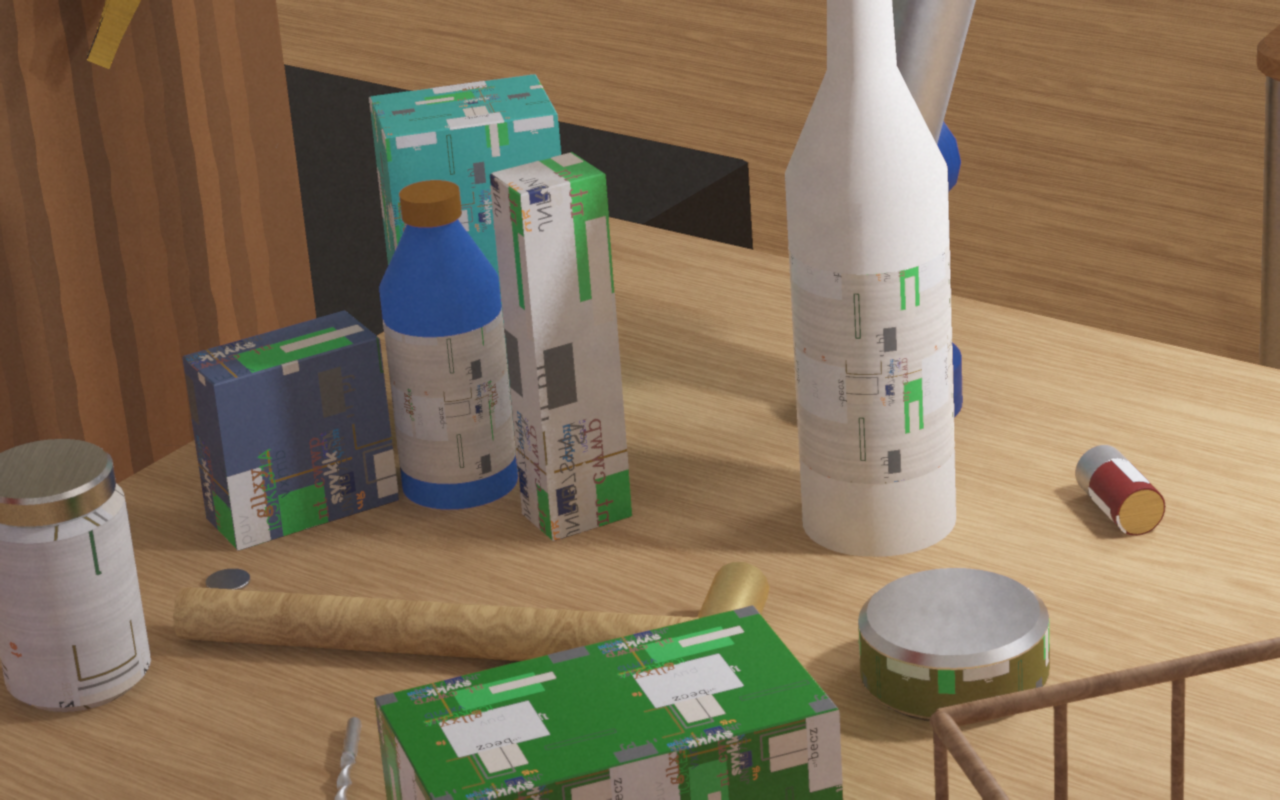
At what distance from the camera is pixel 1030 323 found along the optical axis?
1708 millimetres

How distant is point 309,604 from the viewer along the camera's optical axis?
1.427 m

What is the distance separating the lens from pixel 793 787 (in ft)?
4.095

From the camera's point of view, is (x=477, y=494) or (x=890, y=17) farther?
(x=477, y=494)

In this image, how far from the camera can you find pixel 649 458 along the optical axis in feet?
5.222

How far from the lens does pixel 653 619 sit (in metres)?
1.392

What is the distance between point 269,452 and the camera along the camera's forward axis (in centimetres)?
151.9

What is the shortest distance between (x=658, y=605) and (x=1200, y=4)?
298.5 cm

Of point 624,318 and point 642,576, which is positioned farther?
point 624,318

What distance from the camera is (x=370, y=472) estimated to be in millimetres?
1553

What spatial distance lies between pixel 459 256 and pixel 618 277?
0.997 feet

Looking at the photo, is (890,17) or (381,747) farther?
(890,17)

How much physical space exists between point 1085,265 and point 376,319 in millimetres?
1120

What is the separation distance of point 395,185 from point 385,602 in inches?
9.51

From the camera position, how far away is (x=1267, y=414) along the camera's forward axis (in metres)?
1.588

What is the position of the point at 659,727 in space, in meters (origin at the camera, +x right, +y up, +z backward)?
(0.008, -0.133, -1.236)

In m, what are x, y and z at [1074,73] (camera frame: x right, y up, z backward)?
(0.577, 0.433, -4.052)

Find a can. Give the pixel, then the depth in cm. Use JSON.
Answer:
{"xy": [951, 640], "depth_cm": 133.8}
